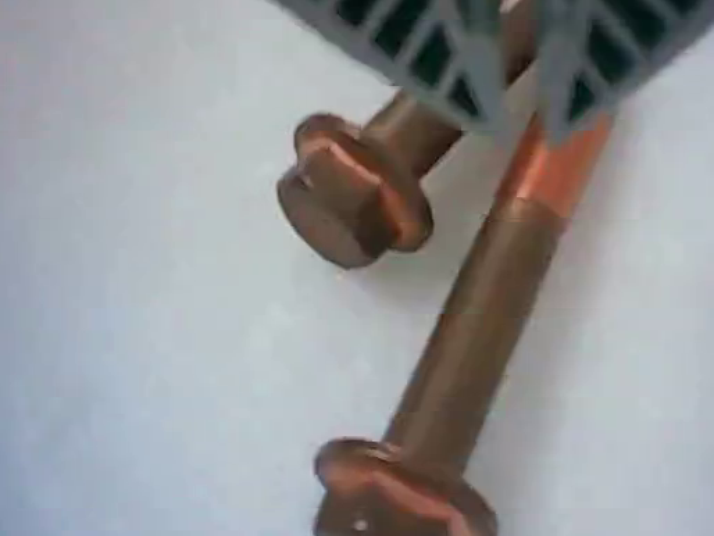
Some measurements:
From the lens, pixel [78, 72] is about 16.7 cm away.
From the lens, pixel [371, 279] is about 19.8 cm away.
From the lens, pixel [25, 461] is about 22.4 cm away.
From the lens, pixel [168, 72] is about 16.8 cm away.
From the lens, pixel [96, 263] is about 19.1 cm away.
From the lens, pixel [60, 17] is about 16.0 cm away.
